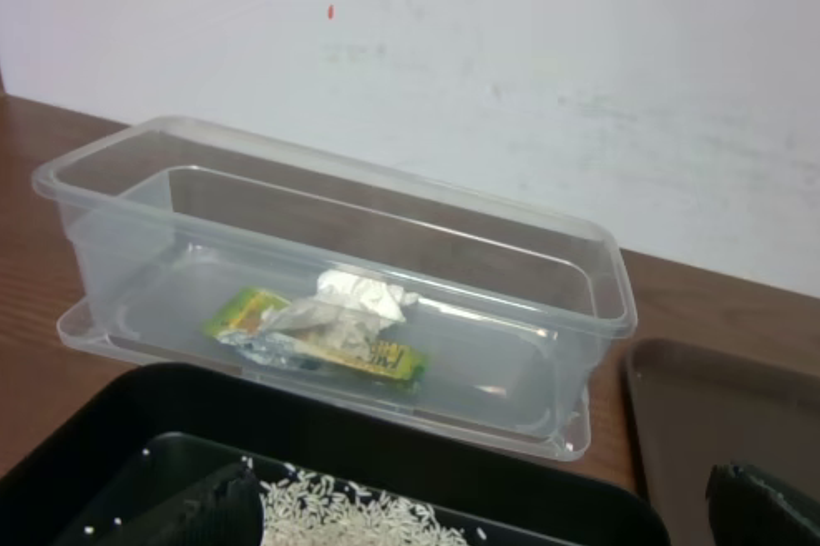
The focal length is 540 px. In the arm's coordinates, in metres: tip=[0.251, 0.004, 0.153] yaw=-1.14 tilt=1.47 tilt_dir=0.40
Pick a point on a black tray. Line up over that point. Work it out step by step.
Black tray: at (47, 457)
Where the gripper would land: below the image
Error right in the image ~ -0.145 m
Error up in the image ~ 0.084 m
Image right, in the arm's axes = (cos(yaw), sin(yaw)) = (cos(-1.14), sin(-1.14)) = (0.418, -0.909)
Image up, in the arm's axes = (-sin(yaw), cos(yaw)) = (0.909, 0.418)
Move = error right * image right + error up * image up = -0.145 * (0.418, -0.909) + 0.084 * (0.909, 0.418) = (0.016, 0.167) m
Target = tip + move = (0.251, 0.004) + (0.016, 0.167) = (0.267, 0.171) m
Distance to move = sqrt(0.016**2 + 0.167**2) = 0.168 m
Lined up already (within 0.02 m)? 0.168 >= 0.02, so no
